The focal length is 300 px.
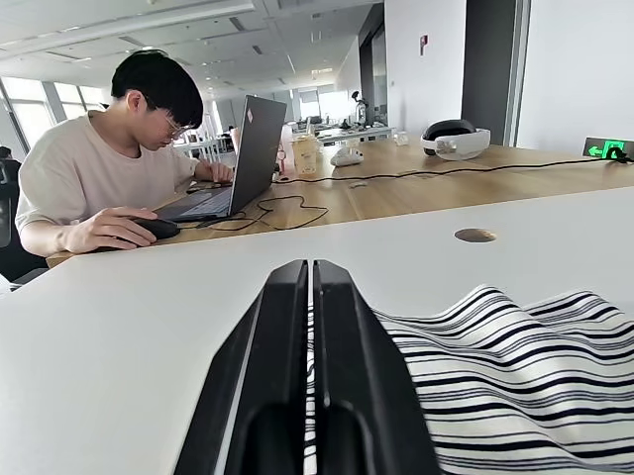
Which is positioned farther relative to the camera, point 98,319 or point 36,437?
point 98,319

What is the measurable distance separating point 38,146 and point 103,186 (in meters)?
0.149

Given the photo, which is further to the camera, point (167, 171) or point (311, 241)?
point (167, 171)

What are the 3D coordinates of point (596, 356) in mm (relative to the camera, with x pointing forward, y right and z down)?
(189, 176, 66)

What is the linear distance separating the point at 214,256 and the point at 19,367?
0.237 m

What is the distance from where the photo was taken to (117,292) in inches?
14.97

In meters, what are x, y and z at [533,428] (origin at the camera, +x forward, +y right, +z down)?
(0.156, 0.111, 0.091)

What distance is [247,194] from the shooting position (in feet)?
2.328

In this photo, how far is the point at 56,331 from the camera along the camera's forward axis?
31.5 centimetres

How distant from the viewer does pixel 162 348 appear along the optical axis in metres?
0.265

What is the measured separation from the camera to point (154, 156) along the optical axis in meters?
0.891

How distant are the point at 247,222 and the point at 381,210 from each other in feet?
0.860

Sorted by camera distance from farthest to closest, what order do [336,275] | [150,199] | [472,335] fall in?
[150,199] → [472,335] → [336,275]

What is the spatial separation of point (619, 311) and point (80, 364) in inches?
17.06

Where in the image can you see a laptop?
(256, 148)

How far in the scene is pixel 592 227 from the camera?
37.5cm

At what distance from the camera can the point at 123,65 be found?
762mm

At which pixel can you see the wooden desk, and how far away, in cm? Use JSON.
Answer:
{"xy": [476, 183], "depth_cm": 63.7}

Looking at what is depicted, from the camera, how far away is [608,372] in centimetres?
17.9
